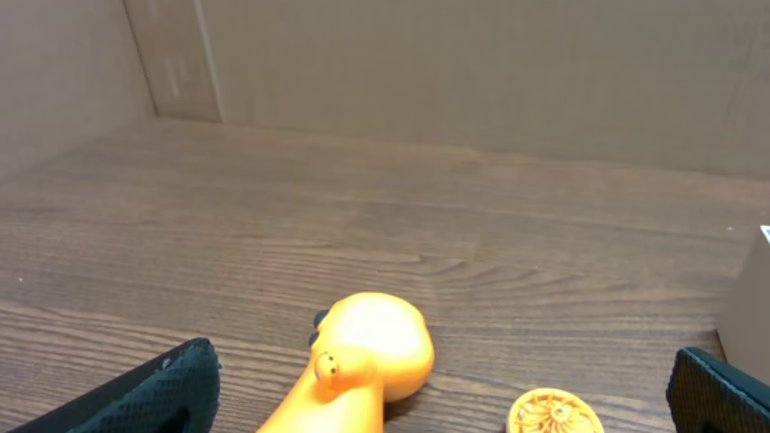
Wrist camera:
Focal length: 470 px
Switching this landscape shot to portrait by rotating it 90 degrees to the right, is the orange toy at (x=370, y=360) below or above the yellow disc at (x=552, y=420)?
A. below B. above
B. above
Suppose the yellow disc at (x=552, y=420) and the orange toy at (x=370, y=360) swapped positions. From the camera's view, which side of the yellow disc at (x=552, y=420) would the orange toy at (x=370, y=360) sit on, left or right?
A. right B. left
A. right
